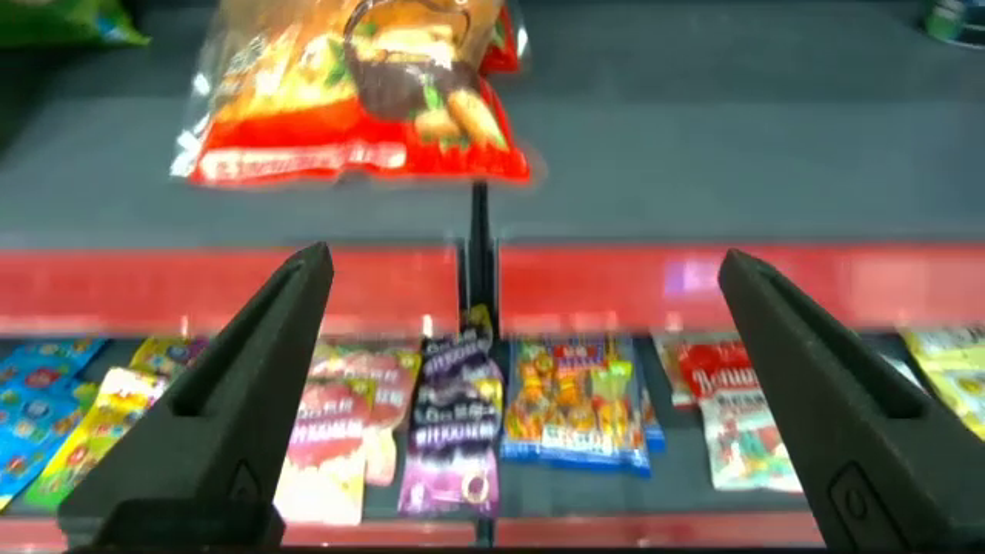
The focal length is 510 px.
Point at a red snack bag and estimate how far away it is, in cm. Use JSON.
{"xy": [340, 90], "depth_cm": 22.0}
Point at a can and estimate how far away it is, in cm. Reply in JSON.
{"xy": [948, 30], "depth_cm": 33.8}
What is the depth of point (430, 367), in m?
0.59
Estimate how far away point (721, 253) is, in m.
0.21
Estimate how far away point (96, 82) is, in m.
0.31
